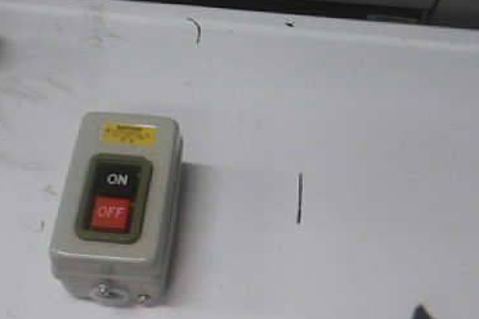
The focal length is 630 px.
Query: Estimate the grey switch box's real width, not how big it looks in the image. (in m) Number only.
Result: 0.059
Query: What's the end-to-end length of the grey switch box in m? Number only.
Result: 0.106
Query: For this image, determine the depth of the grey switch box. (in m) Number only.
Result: 0.313
